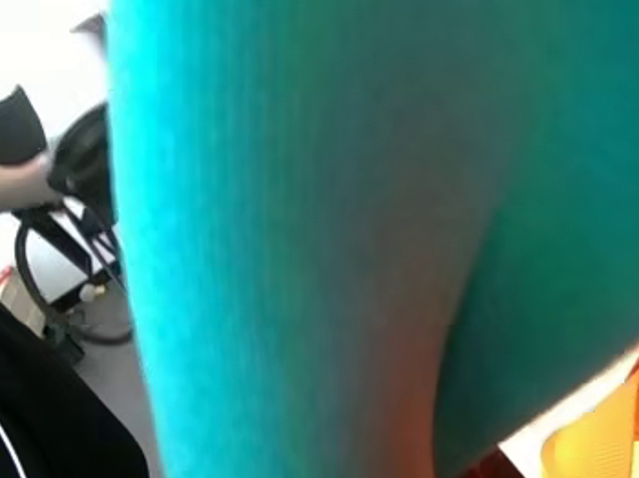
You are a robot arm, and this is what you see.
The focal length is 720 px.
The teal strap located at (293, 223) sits 5 centimeters from the camera.
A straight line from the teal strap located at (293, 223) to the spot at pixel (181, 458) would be 2 centimeters long.
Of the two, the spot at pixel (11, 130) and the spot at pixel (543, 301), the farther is the spot at pixel (11, 130).
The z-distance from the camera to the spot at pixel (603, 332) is 6 centimeters.
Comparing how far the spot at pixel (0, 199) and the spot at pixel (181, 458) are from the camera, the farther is the spot at pixel (0, 199).
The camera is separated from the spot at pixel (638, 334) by 6 centimeters.
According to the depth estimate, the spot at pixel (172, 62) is 5 centimeters from the camera.
